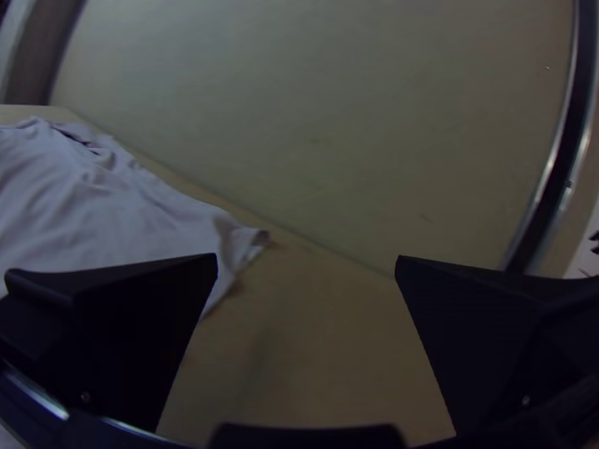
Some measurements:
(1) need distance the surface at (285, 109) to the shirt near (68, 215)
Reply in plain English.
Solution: The estimated distance from the shirt near (68, 215) to the surface at (285, 109) is 43.5 centimeters.
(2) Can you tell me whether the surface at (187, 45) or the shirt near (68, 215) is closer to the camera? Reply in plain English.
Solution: From the camera's viewpoint, the closer of the surface at (187, 45) and the shirt near (68, 215) is the shirt near (68, 215).
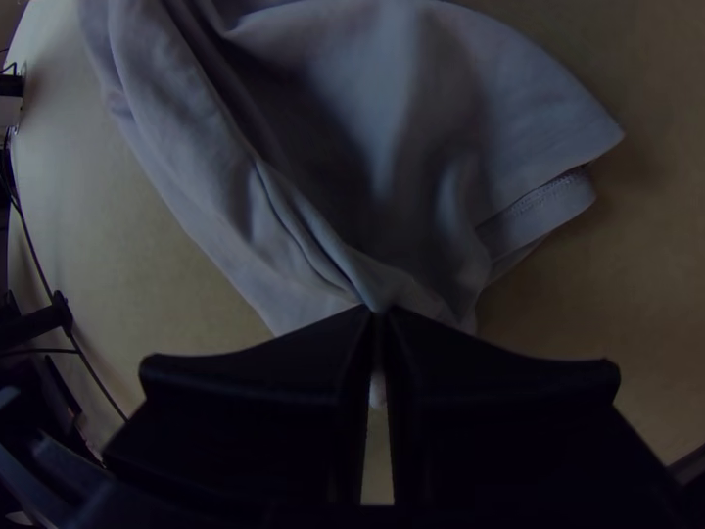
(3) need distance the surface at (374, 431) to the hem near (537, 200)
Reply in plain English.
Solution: The estimated distance from the hem near (537, 200) to the surface at (374, 431) is 16.5 centimeters.
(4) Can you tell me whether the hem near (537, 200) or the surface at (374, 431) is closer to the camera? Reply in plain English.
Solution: From the camera's viewpoint, the closer of the hem near (537, 200) and the surface at (374, 431) is the hem near (537, 200).
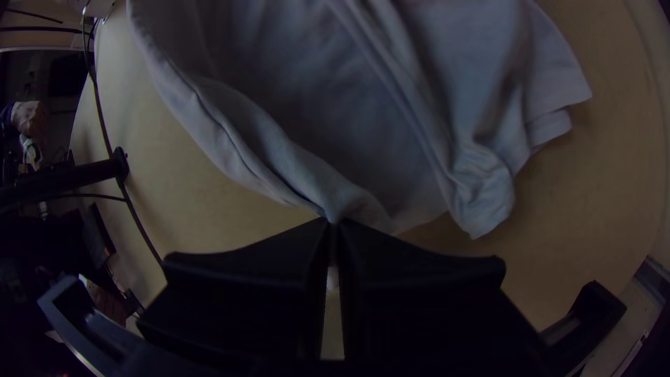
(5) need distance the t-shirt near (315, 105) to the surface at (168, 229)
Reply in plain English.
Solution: The estimated distance from the surface at (168, 229) to the t-shirt near (315, 105) is 23.6 centimeters.
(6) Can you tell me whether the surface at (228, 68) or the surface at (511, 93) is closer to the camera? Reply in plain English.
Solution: From the camera's viewpoint, the closer of the surface at (228, 68) and the surface at (511, 93) is the surface at (511, 93).
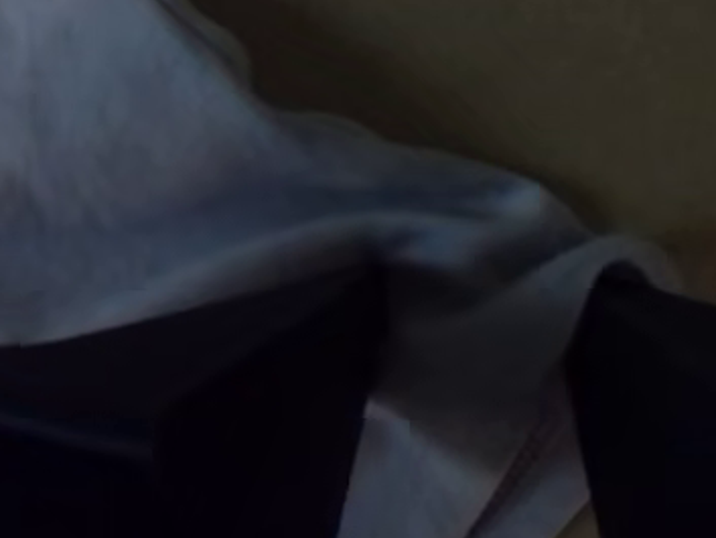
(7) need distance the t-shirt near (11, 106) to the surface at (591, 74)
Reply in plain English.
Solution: The estimated distance from the surface at (591, 74) to the t-shirt near (11, 106) is 10.8 centimeters.
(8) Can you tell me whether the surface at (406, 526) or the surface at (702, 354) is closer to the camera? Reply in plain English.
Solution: From the camera's viewpoint, the closer of the surface at (406, 526) and the surface at (702, 354) is the surface at (702, 354).
